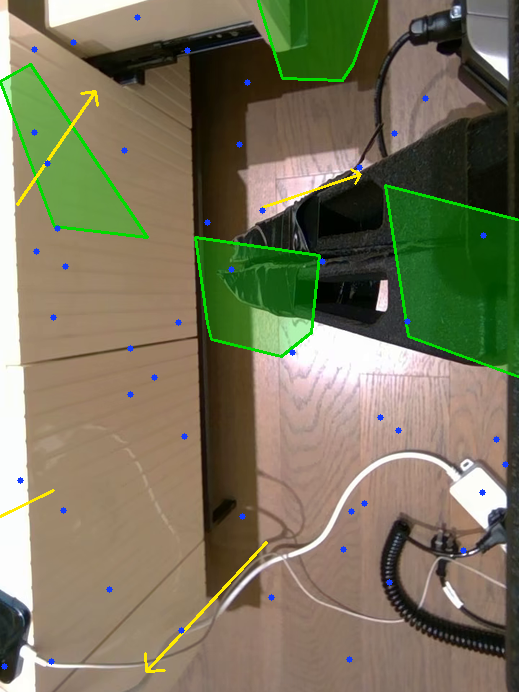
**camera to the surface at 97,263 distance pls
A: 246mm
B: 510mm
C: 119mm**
B

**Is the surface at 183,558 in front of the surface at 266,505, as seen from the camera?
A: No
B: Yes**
B

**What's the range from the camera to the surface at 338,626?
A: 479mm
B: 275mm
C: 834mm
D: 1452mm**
C

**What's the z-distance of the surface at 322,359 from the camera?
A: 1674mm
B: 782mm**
B

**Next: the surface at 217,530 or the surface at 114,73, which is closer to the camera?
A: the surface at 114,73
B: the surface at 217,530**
A

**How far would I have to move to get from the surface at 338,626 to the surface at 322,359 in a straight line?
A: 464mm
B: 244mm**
A

